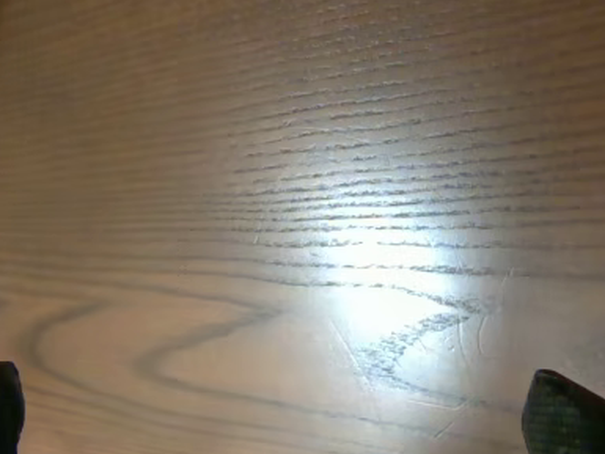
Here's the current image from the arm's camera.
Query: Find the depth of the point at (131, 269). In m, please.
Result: 0.266
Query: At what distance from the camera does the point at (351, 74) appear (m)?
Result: 0.186
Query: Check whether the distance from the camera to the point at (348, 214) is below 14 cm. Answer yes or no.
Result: No
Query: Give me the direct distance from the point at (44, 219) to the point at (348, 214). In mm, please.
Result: 170
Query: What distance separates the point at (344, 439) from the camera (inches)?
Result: 10.6
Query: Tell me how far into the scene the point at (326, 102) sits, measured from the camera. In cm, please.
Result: 19.4
